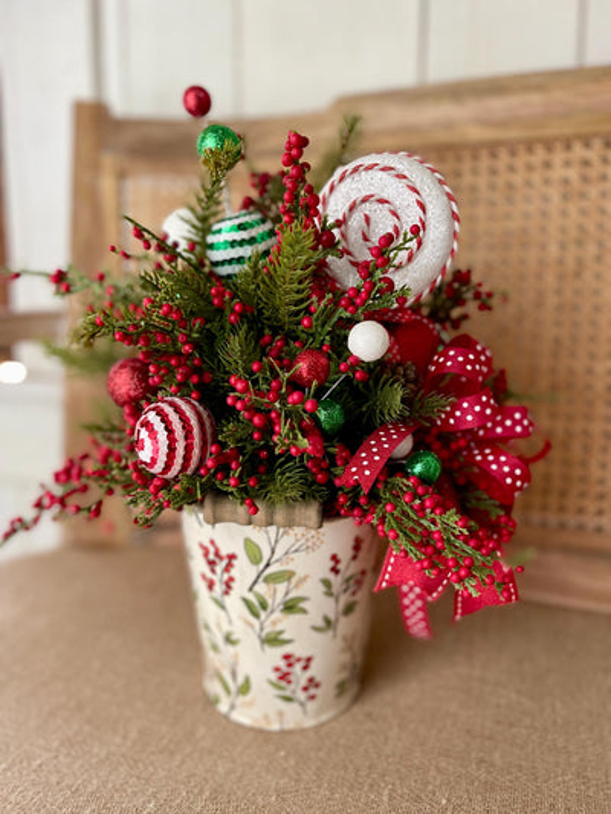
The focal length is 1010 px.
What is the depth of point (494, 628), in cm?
100.9
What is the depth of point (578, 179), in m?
1.003
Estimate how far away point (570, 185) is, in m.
1.006
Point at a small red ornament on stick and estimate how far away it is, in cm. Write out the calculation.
Pixel: (129, 381)
Edge pixels: (119, 405), (138, 359)
Span in pixels = sqrt((138 - 119)^2 + (405 - 359)^2) = 50 px
True span: about 3.9 cm
Distance = focal length * true span / span in pixels = 1010 * 3.9 / 50 = 78.8 cm
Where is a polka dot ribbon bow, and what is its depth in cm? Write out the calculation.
Pixel: (474, 461)
Edge pixels: (428, 636), (474, 339)
Span in pixels = sqrt((474 - 428)^2 + (636 - 339)^2) = 301 px
True span: about 24.1 cm
Distance = focal length * true span / span in pixels = 1010 * 24.1 / 301 = 80.9 cm
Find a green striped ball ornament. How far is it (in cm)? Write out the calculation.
Pixel: (239, 240)
Edge pixels: (210, 260), (269, 220)
Span in pixels = sqrt((269 - 210)^2 + (260 - 220)^2) = 71 px
True span: about 5.7 cm
Distance = focal length * true span / span in pixels = 1010 * 5.7 / 71 = 81.1 cm
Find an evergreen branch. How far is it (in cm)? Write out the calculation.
Pixel: (287, 280)
Edge pixels: (274, 330), (301, 226)
Span in pixels = sqrt((301 - 274)^2 + (330 - 226)^2) = 107 px
True span: about 8.0 cm
Distance = focal length * true span / span in pixels = 1010 * 8.0 / 107 = 75.5 cm
